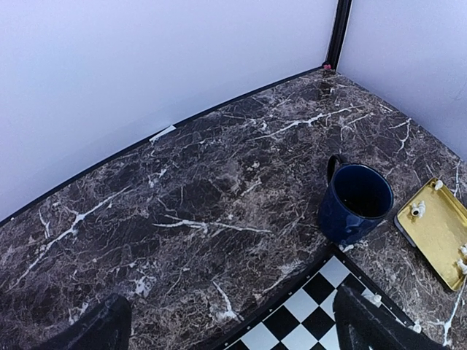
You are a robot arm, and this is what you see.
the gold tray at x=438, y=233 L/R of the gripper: Right.
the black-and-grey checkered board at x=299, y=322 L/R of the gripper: Right.
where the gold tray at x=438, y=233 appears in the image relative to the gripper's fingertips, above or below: Above.
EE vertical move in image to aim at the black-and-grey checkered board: Down.
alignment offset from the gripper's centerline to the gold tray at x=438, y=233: Right by 364 mm, down by 134 mm.
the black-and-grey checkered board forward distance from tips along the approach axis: 96 mm.
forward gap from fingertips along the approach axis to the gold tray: 190 mm.
